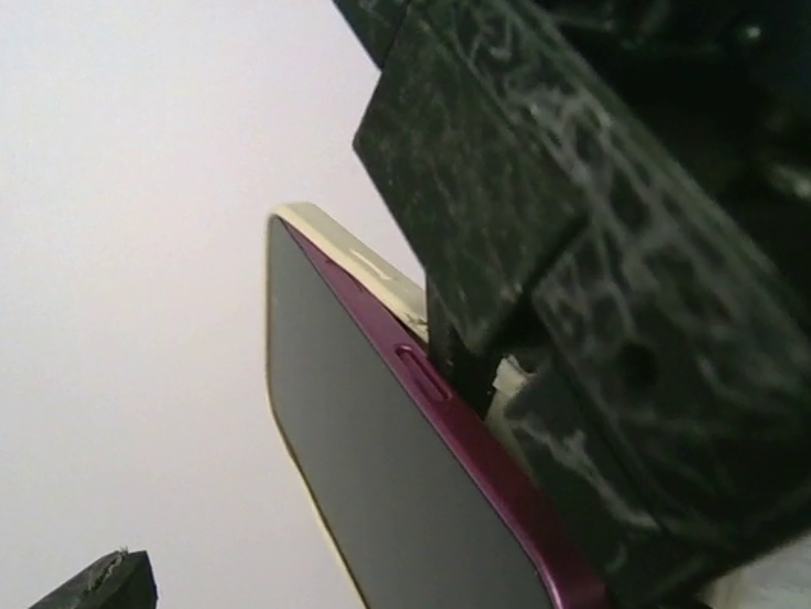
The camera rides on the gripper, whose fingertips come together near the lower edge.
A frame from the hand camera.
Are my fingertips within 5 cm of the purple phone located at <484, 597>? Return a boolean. True
